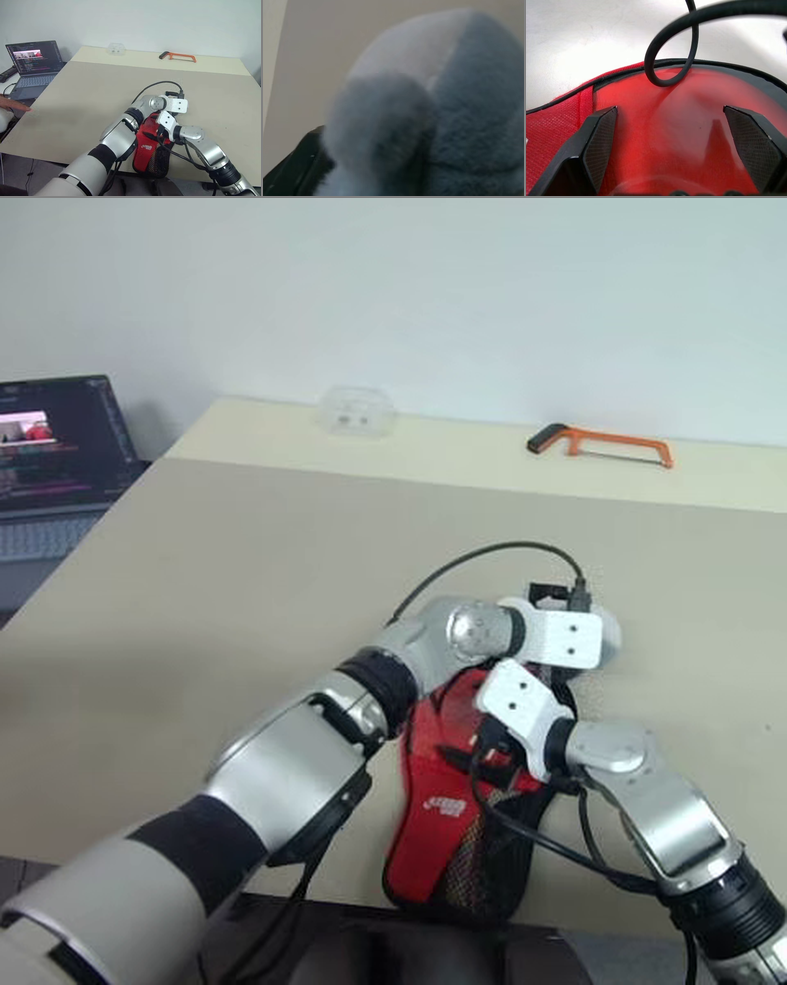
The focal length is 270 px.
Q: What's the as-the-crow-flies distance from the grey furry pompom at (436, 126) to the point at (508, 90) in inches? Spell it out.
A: One inch
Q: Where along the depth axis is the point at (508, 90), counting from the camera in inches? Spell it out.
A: Three inches
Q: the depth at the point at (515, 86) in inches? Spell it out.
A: Three inches
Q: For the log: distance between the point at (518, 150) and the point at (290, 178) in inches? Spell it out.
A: Two inches
